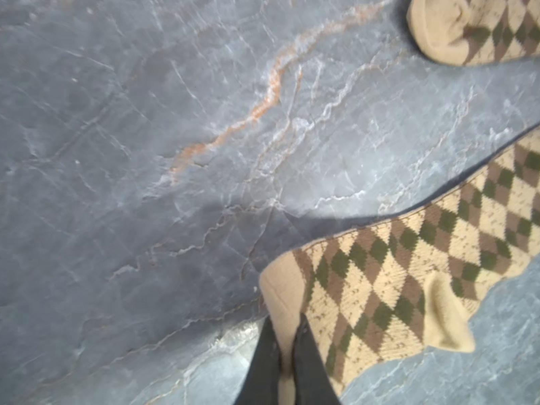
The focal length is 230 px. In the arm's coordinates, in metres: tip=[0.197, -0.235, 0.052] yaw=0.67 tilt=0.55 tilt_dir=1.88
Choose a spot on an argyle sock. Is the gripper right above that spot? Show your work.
Argyle sock: pixel (462, 31)
Going straight down, the gripper lands at: (265, 294)
Gap right in the picture ≈ 0.130 m
Gap up in the picture ≈ 0.158 m
Picture right, in the arm's axes = (cos(yaw), sin(yaw)) = (cos(0.67), sin(0.67)) = (0.784, 0.621)
Picture up, in the arm's axes = (-sin(yaw), cos(yaw)) = (-0.621, 0.784)
Move = gap right * picture right + gap up * picture up = 0.130 * (0.784, 0.621) + 0.158 * (-0.621, 0.784) = (0.004, 0.205) m
New position = tip + move = (0.197, -0.235) + (0.004, 0.205) = (0.201, -0.030) m
Distance to move = sqrt(0.004^2 + 0.205^2) = 0.205 m
Lined up (within 0.02 m)? 0.205 >= 0.02, so no
